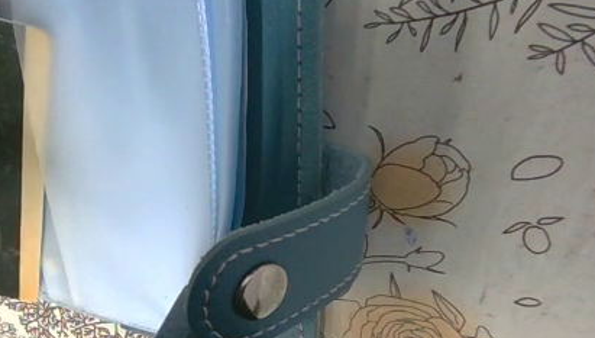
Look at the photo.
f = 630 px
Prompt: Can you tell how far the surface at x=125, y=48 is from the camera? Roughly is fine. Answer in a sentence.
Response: Seen from the camera, the surface at x=125, y=48 lies at a depth of 0.12 meters.

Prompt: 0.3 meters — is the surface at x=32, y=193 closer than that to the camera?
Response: yes

